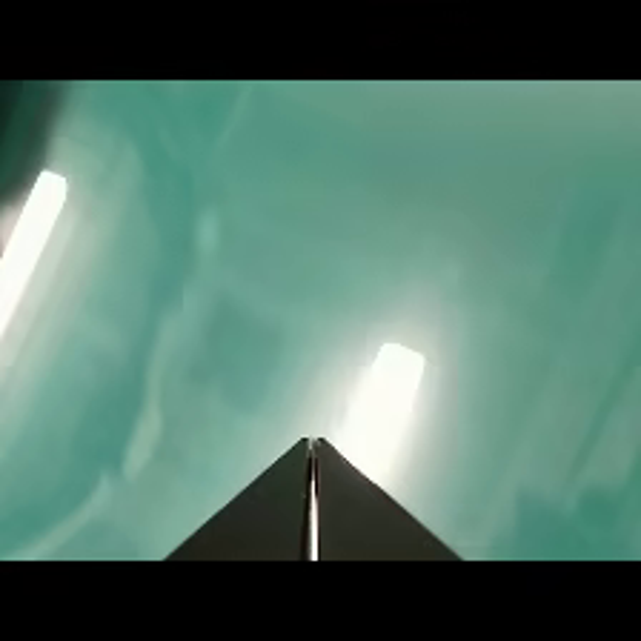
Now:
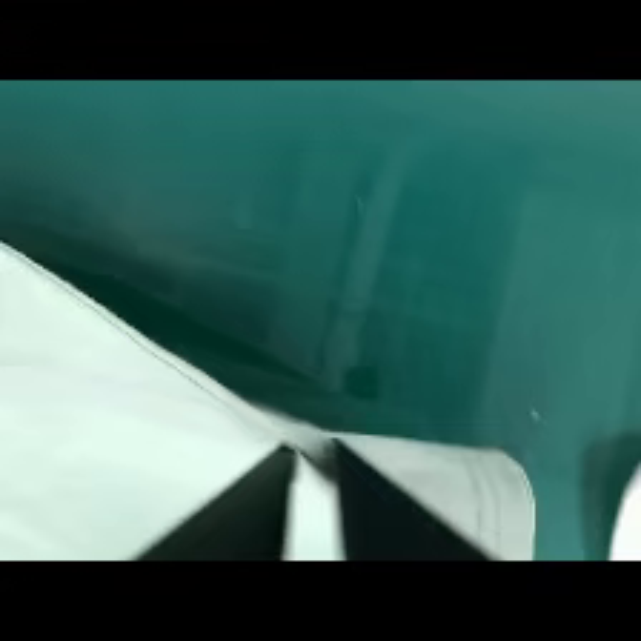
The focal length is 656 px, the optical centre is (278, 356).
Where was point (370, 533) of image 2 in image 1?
on the gripper
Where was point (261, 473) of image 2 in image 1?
on the gripper
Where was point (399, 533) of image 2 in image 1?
on the gripper
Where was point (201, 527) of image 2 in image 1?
on the gripper
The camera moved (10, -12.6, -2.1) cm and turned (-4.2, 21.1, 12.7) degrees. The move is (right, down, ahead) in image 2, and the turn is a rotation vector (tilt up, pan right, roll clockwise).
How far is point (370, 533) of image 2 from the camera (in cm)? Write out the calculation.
In image 1: it moves with the camera, so can't triangulate
Depth ≈ 11.9 cm
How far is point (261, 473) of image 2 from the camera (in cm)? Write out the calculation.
In image 1: it moves with the camera, so can't triangulate
Depth ≈ 14.2 cm
